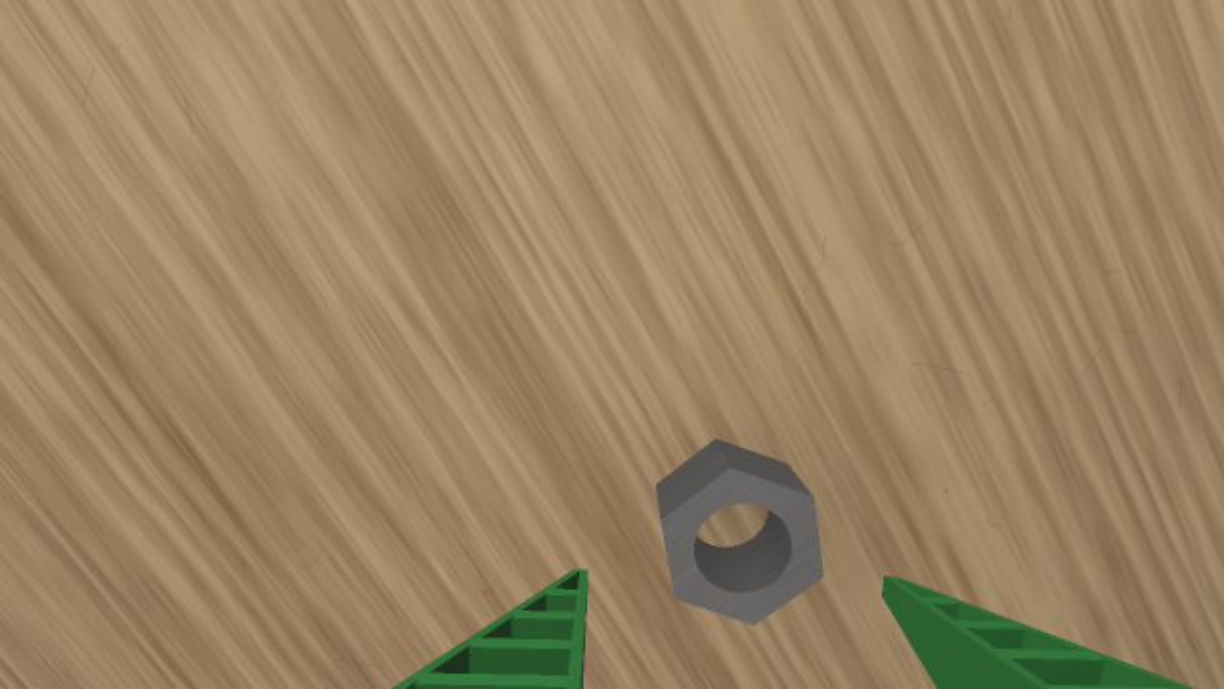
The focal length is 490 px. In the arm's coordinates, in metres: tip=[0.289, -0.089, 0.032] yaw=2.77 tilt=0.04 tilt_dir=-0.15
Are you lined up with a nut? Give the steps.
Nut: at (754, 561)
Spot straight below the gripper: (708, 501)
Gap right in the image ~ 0.012 m
Gap up in the image ~ -0.012 m
Image right, in the arm's axes = (cos(yaw), sin(yaw)) = (cos(2.77), sin(2.77)) = (-0.932, 0.363)
Image up, in the arm's axes = (-sin(yaw), cos(yaw)) = (-0.363, -0.932)
Move = gap right * image right + gap up * image up = 0.012 * (-0.932, 0.363) + (-0.012) * (-0.363, -0.932) = (-0.007, 0.016) m
Goal = tip + move = (0.289, -0.089) + (-0.007, 0.016) = (0.282, -0.073) m
Distance to move = sqrt((-0.007)**2 + 0.016**2) = 0.017 m
Lined up (within 0.02 m)? 0.017 < 0.02, so yes
